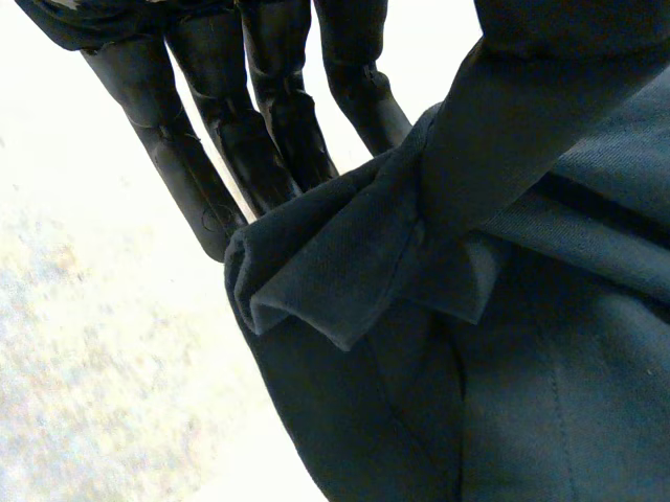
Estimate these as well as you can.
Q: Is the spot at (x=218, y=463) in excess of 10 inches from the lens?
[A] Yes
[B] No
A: A
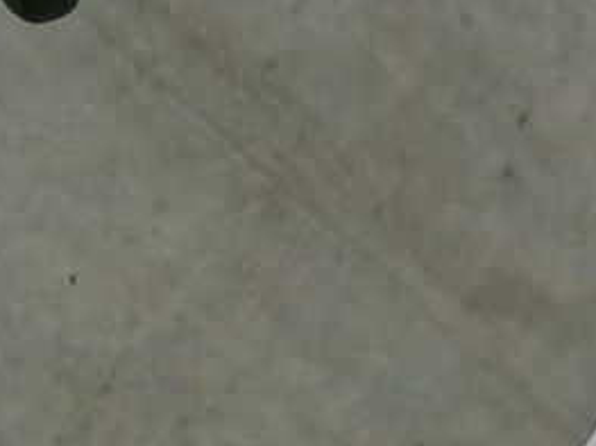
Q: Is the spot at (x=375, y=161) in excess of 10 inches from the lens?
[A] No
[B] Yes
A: B
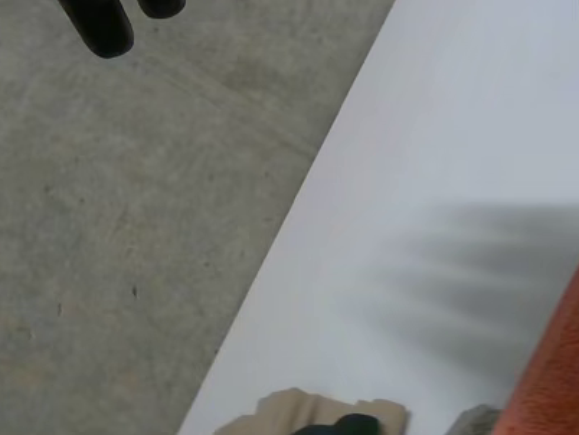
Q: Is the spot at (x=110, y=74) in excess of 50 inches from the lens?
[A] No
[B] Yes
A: A
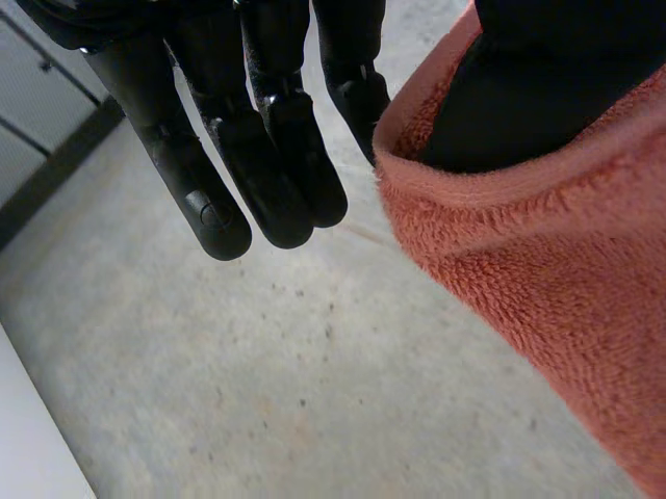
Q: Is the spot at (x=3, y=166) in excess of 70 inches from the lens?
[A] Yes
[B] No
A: B
